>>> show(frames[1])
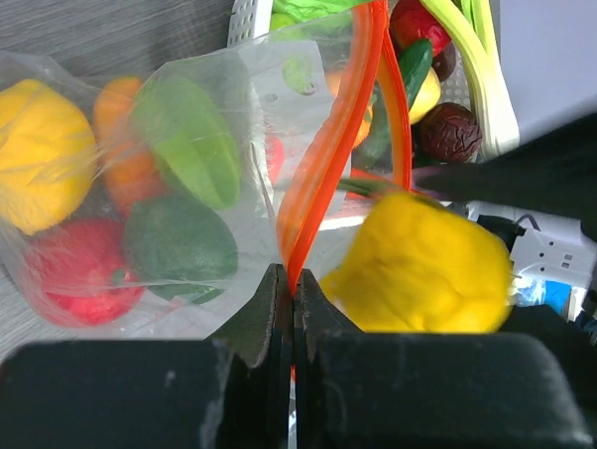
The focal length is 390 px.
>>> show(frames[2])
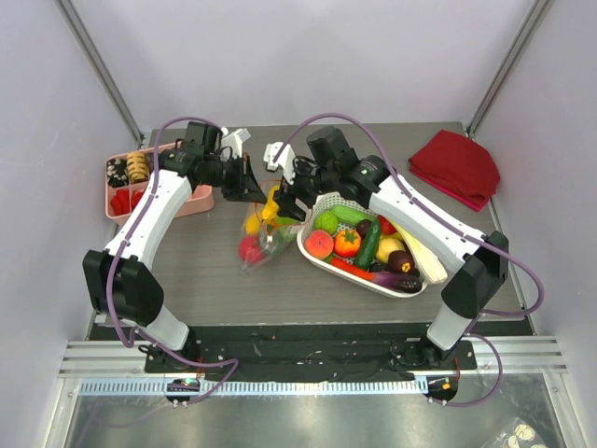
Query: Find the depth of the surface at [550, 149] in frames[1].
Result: ~5.3 inches
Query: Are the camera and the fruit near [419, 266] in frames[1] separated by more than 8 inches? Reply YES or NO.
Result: NO
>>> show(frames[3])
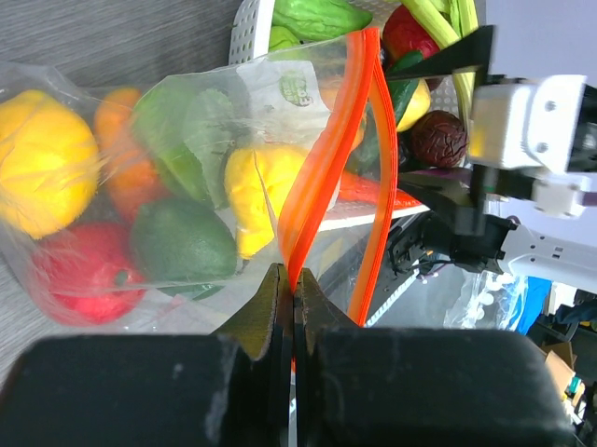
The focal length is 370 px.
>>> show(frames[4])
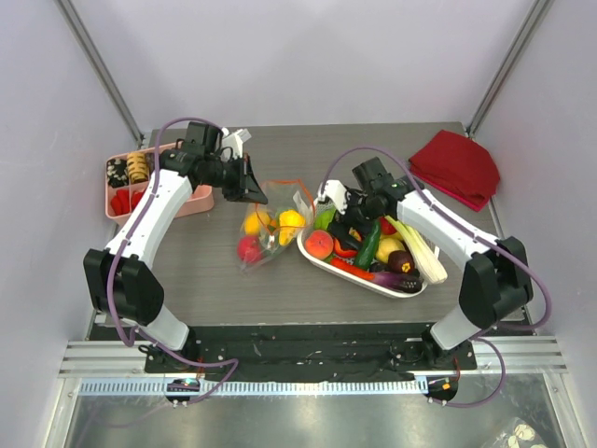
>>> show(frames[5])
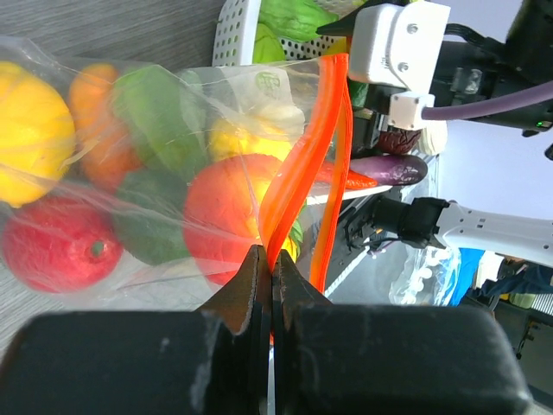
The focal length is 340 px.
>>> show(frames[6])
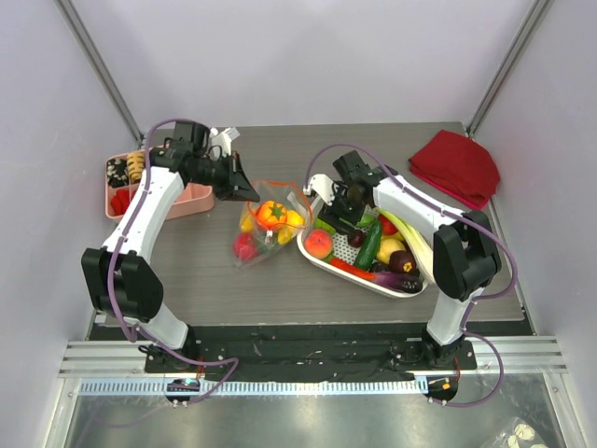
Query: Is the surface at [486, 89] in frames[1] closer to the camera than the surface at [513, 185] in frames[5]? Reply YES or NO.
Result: YES
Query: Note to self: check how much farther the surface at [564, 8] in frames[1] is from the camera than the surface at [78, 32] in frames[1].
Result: ~13.3 inches
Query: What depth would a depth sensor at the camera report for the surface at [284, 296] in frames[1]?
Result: ~4.3 inches
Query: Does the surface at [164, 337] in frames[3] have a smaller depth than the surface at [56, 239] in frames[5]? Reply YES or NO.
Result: YES
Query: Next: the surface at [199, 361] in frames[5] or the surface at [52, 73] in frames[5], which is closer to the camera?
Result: The surface at [199, 361] in frames[5]
